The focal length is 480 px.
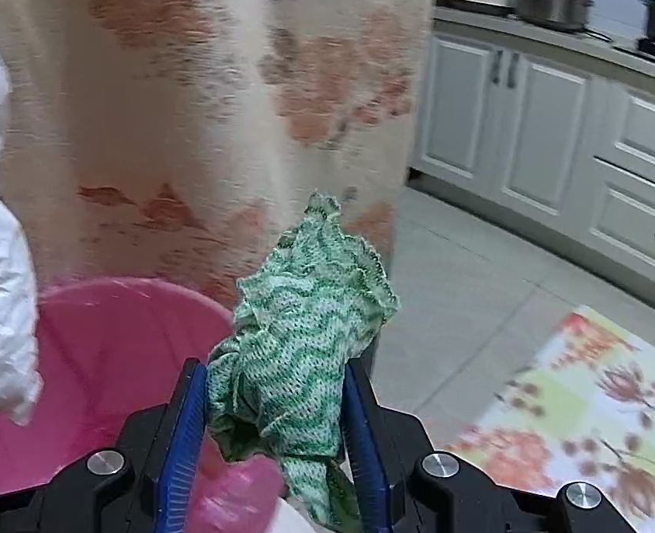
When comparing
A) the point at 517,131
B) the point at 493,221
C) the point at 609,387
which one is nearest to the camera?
the point at 609,387

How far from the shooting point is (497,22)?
1.45 m

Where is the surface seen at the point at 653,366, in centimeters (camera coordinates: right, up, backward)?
(33.0, -9.9, -39.3)

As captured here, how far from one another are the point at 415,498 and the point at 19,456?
0.39 m

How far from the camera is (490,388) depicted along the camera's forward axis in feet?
3.79

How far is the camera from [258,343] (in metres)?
0.11

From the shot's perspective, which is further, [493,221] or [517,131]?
[493,221]

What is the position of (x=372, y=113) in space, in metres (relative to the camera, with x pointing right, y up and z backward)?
(0.052, 0.166, -0.506)

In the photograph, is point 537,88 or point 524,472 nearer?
point 524,472

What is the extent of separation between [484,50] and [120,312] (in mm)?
1607

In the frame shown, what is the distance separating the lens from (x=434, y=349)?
4.156ft

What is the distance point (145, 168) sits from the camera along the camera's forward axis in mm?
327

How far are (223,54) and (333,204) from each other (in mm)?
214

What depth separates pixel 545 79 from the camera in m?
1.42

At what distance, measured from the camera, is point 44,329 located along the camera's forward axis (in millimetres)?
334

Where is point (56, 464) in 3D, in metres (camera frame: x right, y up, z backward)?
(-0.247, -0.188, -0.367)

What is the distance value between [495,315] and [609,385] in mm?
1041

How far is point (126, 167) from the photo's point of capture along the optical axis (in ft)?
1.06

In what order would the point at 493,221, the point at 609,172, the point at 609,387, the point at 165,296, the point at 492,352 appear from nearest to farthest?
the point at 165,296 < the point at 609,387 < the point at 492,352 < the point at 609,172 < the point at 493,221

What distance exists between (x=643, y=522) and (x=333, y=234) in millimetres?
332

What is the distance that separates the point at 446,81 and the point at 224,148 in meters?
1.59

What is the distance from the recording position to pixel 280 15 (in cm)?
36.2

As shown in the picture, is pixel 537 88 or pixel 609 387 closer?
pixel 609 387
